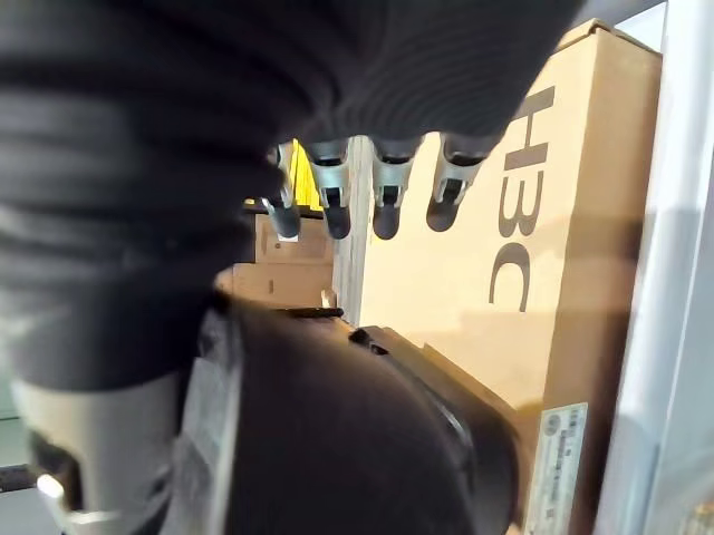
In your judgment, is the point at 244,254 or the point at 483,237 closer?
the point at 244,254

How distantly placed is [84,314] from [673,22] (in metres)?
0.36

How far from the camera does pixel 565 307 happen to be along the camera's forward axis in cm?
25.8

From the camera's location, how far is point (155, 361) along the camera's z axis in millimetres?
61

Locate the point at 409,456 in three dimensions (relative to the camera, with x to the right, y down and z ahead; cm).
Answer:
(1.3, 3.2, 6.7)

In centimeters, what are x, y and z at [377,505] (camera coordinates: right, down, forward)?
(0.6, 3.7, 6.0)

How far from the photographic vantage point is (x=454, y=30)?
0.06 meters

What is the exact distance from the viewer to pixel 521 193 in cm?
28.8

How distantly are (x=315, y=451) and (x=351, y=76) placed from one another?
0.219ft

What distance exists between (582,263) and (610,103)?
0.11m

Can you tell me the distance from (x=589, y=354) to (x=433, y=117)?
0.26m

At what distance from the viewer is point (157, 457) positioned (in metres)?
0.07

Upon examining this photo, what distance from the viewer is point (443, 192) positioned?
15.0 centimetres

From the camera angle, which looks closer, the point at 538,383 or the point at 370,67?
the point at 370,67

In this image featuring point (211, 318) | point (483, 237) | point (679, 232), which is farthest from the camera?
point (483, 237)

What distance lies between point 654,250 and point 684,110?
9.1cm

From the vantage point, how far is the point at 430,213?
6.79 inches

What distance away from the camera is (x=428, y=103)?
0.08 meters

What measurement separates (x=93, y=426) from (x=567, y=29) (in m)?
0.12

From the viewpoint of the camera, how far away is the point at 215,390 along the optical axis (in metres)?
0.06

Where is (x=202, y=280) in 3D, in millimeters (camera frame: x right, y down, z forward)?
(-24, -1, 62)

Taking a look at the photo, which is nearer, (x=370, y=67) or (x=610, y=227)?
(x=370, y=67)

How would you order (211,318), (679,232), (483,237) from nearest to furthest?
(211,318), (679,232), (483,237)
